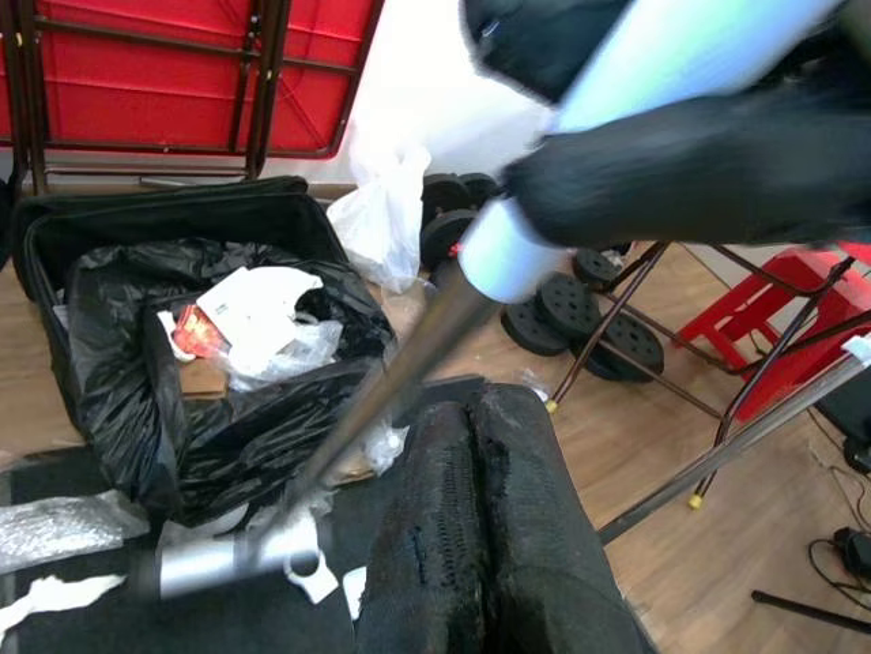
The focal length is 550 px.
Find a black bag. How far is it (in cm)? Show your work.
Position in the image: (128, 258)
Edge pixels: (164, 192), (273, 491)
Size in the image = √((273 − 164)² + (491 − 192)²) = 318 px
Physical size ≈ 46.0 cm
Distance from the camera = focal length × physical size ÷ size in the image = 550 × 46.0 ÷ 318 = 79.6 cm
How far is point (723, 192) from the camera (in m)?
0.09
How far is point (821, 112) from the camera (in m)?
0.09
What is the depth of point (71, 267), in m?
0.71
